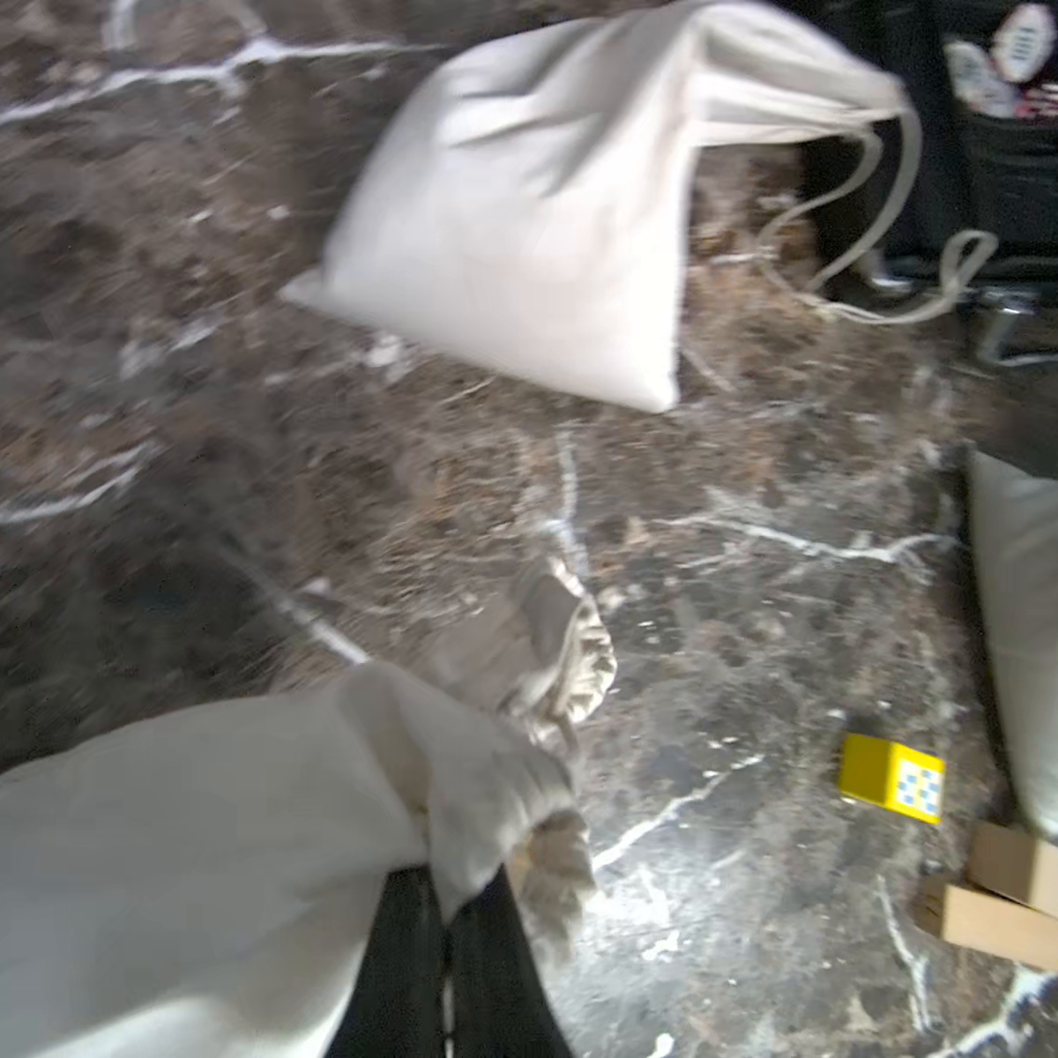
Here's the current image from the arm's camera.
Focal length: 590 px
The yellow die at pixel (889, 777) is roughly 29 mm across.
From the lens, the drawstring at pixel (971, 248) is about 319 mm away.
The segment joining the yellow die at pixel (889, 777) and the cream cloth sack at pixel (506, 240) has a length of 289 mm.
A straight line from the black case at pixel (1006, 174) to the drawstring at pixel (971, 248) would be 127 mm long.
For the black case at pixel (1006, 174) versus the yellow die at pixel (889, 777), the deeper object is the black case.
